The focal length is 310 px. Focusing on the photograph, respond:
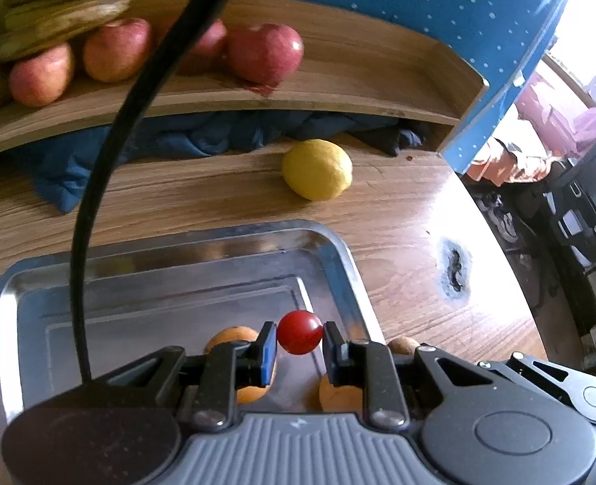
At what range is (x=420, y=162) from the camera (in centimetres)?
37.4

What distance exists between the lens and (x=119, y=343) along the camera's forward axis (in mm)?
176

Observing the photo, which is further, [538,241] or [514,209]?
[514,209]

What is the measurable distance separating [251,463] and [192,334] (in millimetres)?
166

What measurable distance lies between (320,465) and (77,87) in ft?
1.046

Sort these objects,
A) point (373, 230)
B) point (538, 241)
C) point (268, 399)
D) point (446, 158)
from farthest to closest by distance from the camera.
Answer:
1. point (538, 241)
2. point (446, 158)
3. point (373, 230)
4. point (268, 399)

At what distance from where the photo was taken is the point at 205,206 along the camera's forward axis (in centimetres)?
25.3

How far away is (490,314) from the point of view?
278 millimetres

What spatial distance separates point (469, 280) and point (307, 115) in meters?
0.247

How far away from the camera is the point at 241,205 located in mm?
264

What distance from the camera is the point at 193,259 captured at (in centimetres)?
22.1

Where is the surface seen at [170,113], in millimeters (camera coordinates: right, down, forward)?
(-107, -109, 224)

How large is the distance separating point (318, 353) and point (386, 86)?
1.008ft

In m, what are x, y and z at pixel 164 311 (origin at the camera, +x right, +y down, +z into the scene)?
(-0.095, 0.048, 0.198)

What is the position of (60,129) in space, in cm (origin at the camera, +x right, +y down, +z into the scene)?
(-19.7, -9.7, 18.3)

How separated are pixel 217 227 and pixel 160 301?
79 millimetres

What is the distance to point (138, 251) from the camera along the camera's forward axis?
199mm

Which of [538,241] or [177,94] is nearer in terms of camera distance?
[177,94]

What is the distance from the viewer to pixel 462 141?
49.1 cm

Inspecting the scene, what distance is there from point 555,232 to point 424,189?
129.8cm

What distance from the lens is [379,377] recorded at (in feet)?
0.242

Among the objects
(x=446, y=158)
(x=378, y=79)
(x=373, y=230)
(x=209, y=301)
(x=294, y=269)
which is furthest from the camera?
(x=446, y=158)

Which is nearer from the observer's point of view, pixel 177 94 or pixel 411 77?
pixel 177 94
